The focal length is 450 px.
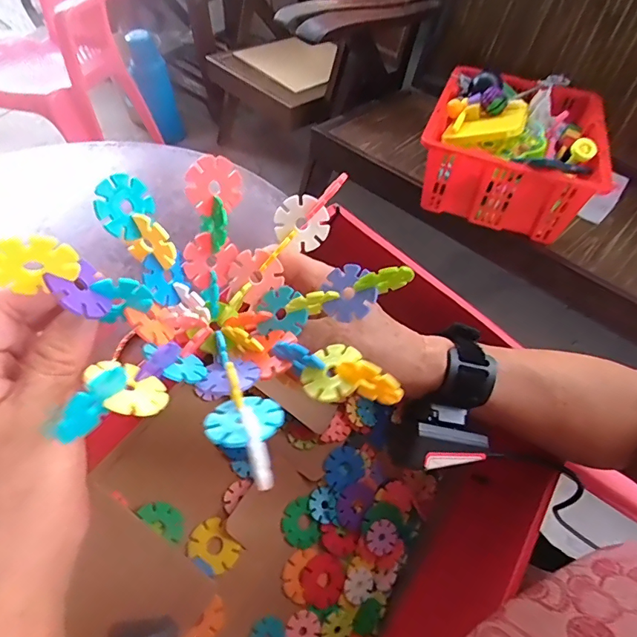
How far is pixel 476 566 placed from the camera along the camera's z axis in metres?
0.35

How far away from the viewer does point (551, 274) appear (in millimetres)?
854

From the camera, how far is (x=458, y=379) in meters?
0.29

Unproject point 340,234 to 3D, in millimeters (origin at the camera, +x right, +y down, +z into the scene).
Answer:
(18, -69, 365)

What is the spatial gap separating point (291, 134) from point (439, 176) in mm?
626

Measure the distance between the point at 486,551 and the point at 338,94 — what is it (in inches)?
46.90

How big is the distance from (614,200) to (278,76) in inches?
36.37

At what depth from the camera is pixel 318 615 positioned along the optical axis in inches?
15.46

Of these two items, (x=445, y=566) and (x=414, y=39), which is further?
(x=414, y=39)

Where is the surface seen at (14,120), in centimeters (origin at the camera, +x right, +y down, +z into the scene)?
(-103.2, -67.2, 151.7)

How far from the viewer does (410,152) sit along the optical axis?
3.346 ft

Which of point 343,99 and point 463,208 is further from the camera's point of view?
point 343,99

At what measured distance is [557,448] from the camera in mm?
327

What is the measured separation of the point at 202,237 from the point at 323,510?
0.952 ft

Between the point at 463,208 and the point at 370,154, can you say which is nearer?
the point at 463,208

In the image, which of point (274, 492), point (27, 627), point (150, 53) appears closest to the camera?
point (27, 627)

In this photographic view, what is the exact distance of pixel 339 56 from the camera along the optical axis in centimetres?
114.6

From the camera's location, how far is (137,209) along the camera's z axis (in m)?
0.23

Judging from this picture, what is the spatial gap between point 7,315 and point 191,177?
109 mm

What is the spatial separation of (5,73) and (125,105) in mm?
365

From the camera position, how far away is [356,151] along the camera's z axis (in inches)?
42.25

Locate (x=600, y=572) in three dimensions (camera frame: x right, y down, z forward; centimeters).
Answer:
(15.5, 13.9, 24.6)

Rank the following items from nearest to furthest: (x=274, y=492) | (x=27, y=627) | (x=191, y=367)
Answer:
(x=27, y=627)
(x=191, y=367)
(x=274, y=492)
